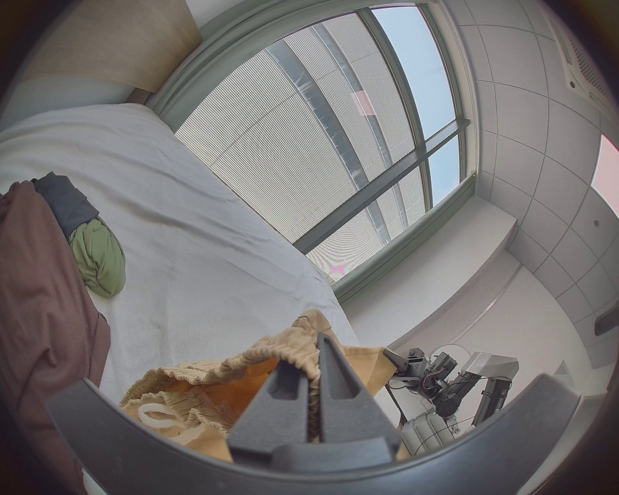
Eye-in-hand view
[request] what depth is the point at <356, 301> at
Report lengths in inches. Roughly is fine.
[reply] 84 in.
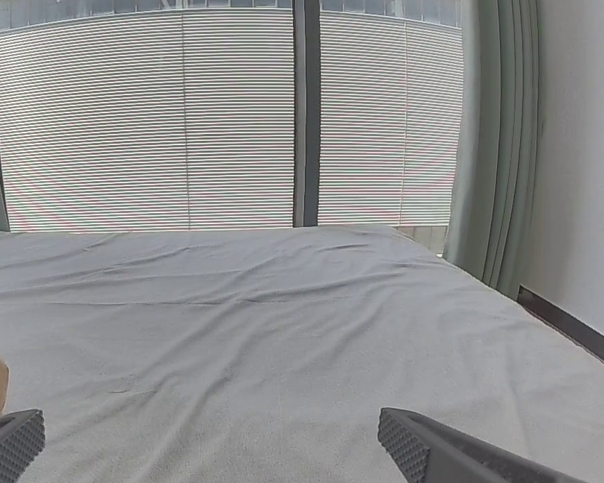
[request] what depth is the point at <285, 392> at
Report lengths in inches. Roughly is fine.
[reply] 21 in.
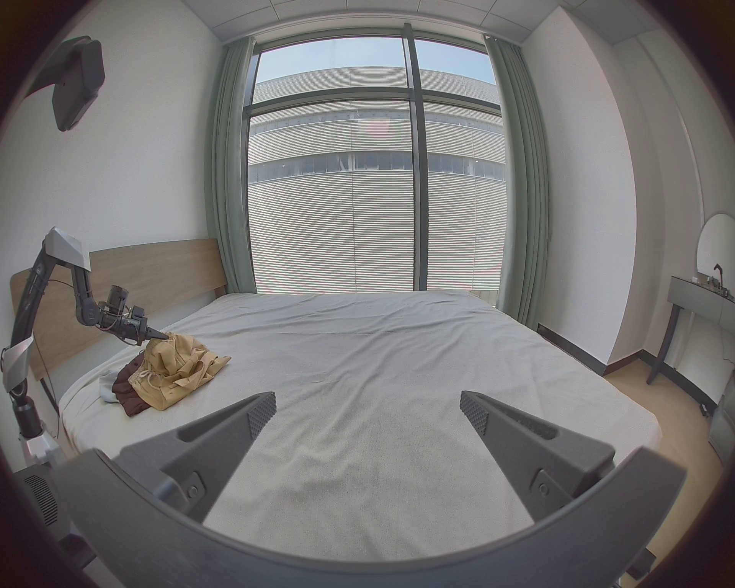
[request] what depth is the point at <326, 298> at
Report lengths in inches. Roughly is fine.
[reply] 53 in.
